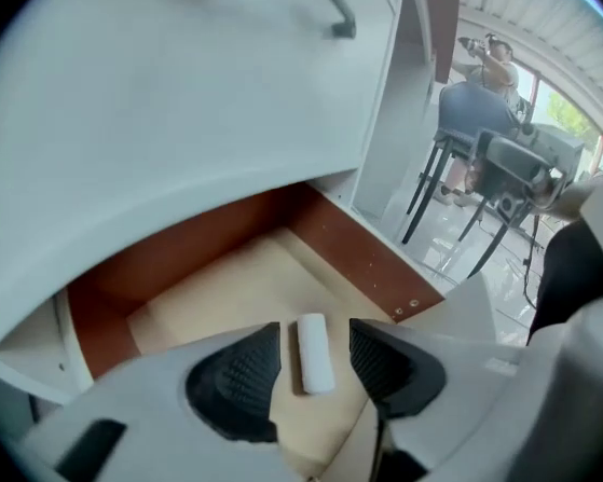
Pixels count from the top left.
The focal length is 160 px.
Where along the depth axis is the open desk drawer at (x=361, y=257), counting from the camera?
Estimated at 8.3 inches.
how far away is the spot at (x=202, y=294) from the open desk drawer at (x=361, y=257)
Estimated: 8.1 inches.
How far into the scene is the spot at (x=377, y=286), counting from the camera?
Around 8.5 inches.
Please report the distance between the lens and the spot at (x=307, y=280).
Looks like 8.9 inches.
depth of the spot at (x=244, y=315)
Around 6.8 inches.
